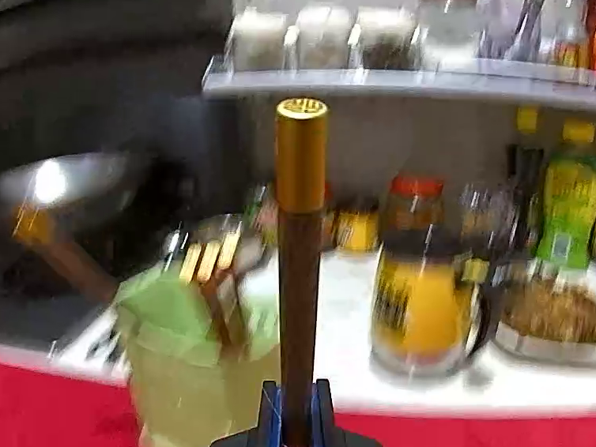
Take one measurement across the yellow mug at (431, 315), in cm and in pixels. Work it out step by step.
Real size ≈ 14.9 cm
Edge pixels: (431, 227), (431, 375)
Apparent size = 375 - 227 = 148 px
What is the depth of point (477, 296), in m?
0.407
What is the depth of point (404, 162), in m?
0.763
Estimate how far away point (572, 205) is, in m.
0.665
